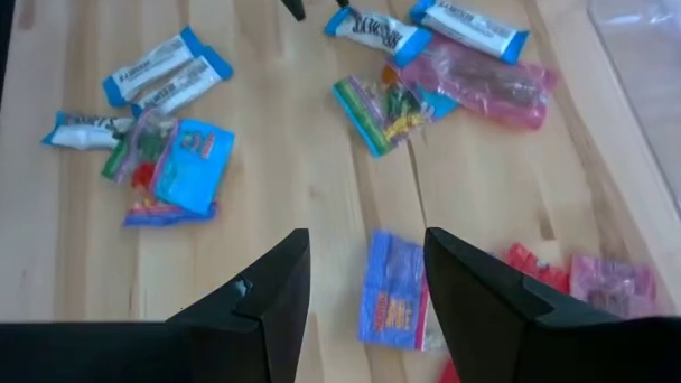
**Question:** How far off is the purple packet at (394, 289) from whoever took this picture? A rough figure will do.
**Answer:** The camera is 25 centimetres from the purple packet at (394, 289).

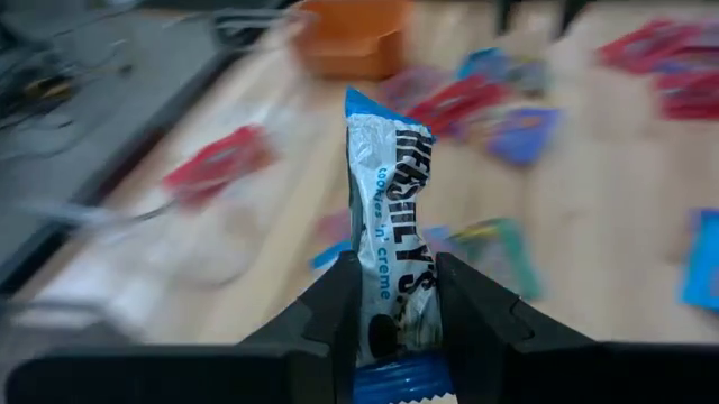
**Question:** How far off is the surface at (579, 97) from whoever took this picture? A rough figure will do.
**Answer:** The camera is 38 centimetres from the surface at (579, 97).

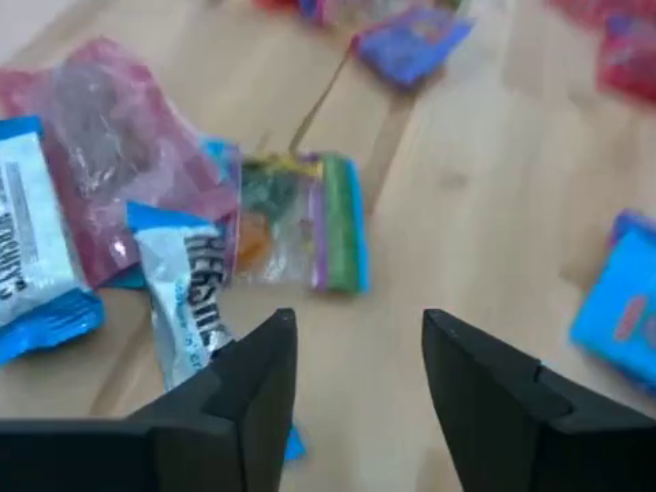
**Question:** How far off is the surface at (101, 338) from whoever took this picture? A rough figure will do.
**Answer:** The camera is 14 centimetres from the surface at (101, 338).

